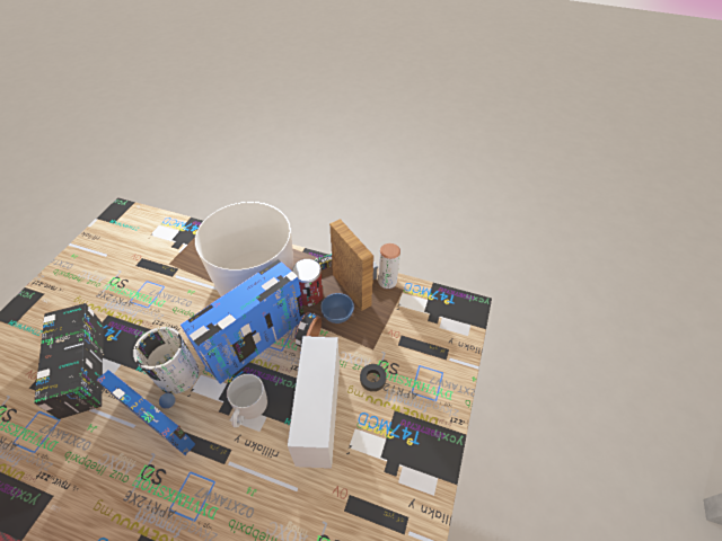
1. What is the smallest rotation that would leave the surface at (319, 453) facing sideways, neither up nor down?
Around 0°
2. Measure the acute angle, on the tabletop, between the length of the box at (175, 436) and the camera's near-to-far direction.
Around 57°
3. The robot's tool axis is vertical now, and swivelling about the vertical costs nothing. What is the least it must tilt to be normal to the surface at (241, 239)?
Around 86°
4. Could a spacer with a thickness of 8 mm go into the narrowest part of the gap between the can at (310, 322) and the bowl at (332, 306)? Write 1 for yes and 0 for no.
1
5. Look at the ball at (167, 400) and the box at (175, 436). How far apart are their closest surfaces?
Around 13 mm
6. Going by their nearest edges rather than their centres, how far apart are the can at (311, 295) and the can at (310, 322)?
Around 55 mm
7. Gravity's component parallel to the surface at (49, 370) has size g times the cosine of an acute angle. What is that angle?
Around 90°
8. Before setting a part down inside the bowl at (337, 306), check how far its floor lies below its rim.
Around 37 mm
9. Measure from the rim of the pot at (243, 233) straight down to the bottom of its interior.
Around 180 mm
